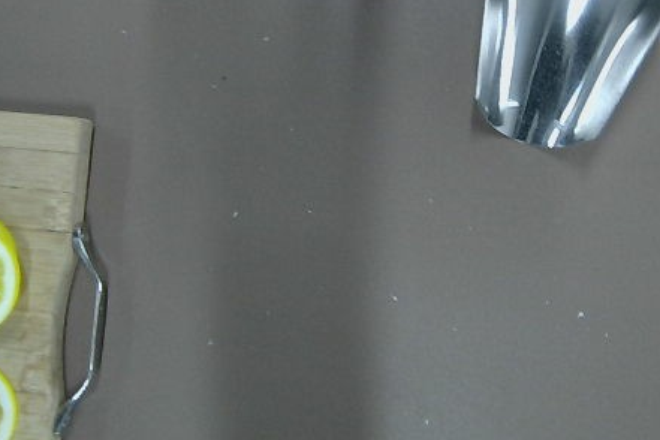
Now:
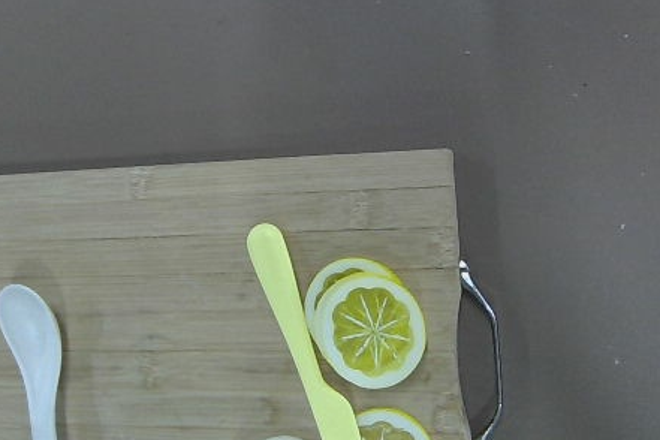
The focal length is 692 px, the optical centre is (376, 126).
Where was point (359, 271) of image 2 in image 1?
out of view
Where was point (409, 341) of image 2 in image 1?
[0, 296]
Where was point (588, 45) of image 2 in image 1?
[233, 42]
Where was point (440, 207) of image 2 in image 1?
[63, 172]
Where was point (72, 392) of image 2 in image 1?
out of view
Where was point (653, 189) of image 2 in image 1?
[268, 182]
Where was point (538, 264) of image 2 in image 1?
[154, 240]
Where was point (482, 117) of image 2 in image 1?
[127, 94]
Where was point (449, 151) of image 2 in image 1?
[85, 121]
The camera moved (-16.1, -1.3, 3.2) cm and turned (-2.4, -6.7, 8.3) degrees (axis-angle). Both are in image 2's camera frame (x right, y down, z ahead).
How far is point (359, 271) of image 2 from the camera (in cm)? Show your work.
Same point in image 1: out of view, so can't triangulate
Depth ≈ 37.8 cm
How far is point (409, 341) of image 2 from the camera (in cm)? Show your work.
Same point in image 1: (0, 296)
Lens distortion: small
With the camera's turn undone = (0, 296) rotated by (2.4, 6.7, -8.3) degrees = (126, 301)
Shift in x = 126 - 409 = -283 px
Pixels from centre = 126 - 376 = -250 px
Depth = (focal length · move right - pixels from centre · move ahead) / shift = (692 · (-16.1) - (-250) · 3.2) / (-283) = (-11141.2 - (-800)) / (-283) = -10341.2 / (-283) = 36.5 cm
